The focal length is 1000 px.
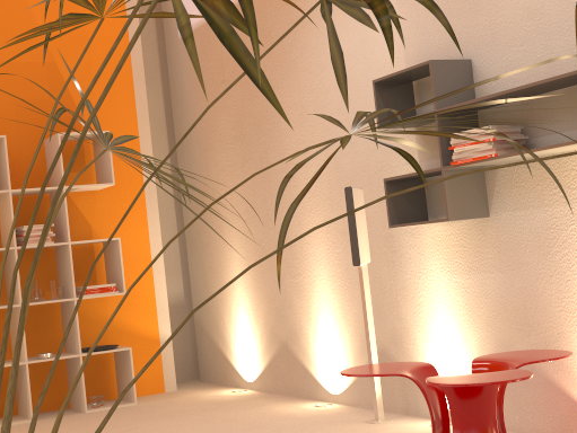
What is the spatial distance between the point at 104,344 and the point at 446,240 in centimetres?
316

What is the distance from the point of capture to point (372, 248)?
19.5 feet

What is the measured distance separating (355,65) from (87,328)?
2.95m

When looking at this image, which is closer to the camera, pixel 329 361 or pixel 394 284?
pixel 394 284

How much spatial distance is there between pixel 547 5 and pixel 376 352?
2.09 meters

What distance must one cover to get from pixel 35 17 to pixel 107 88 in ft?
20.4

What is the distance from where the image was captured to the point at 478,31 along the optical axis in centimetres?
504

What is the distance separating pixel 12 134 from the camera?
7.24 m

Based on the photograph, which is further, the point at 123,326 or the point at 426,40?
the point at 123,326

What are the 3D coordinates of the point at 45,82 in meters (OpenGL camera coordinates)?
(-1.83, 1.01, -7.40)

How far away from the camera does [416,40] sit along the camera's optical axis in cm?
545

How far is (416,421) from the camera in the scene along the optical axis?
18.2 feet

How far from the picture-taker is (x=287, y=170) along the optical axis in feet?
22.0

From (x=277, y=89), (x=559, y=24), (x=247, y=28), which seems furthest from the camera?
(x=277, y=89)

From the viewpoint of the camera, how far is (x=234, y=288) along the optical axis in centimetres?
751

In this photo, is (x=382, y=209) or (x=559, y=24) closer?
(x=559, y=24)

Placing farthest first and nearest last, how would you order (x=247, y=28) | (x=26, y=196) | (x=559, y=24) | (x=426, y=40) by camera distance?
(x=26, y=196) > (x=426, y=40) > (x=559, y=24) > (x=247, y=28)

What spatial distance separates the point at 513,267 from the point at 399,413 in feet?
4.35

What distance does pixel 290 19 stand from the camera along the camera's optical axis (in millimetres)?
6528

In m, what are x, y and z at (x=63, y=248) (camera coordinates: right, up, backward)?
(-1.62, -0.23, -7.09)

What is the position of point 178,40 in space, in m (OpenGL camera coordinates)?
(-0.88, 1.42, -8.02)

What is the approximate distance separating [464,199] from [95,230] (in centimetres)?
341

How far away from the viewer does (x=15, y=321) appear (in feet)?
22.7
